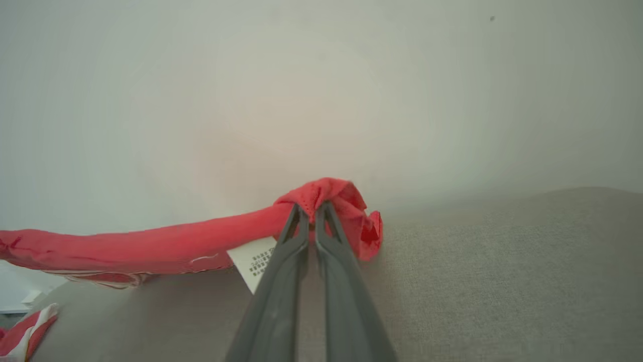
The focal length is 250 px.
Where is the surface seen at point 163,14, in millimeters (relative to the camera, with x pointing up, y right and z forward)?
(285, -245, 359)

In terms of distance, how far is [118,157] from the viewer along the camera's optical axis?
0.51m

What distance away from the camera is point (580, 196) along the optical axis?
29.2cm

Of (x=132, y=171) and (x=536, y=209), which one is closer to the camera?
(x=536, y=209)

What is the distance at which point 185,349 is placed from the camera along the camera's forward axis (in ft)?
0.91

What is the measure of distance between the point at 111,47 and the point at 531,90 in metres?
0.67

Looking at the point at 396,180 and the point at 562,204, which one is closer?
the point at 562,204

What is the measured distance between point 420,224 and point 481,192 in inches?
7.56

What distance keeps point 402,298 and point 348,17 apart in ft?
1.20

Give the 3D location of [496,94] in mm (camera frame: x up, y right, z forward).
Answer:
(158, 257, 356)

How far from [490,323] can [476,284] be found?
0.04 meters

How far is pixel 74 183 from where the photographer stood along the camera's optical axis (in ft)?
1.86

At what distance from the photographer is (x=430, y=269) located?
0.27 meters

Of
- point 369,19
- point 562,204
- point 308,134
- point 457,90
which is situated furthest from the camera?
point 308,134

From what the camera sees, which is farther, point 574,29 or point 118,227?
point 118,227

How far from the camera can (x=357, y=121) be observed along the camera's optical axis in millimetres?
407

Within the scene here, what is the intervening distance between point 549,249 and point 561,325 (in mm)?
86

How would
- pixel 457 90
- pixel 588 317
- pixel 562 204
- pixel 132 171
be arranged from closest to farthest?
1. pixel 588 317
2. pixel 562 204
3. pixel 457 90
4. pixel 132 171

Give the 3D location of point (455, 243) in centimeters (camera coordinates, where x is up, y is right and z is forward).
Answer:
(-5.1, 15.6, 28.7)

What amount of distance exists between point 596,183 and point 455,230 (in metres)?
0.32

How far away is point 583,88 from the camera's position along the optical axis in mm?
333

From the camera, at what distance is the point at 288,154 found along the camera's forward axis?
453 mm

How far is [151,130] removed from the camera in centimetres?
46.5
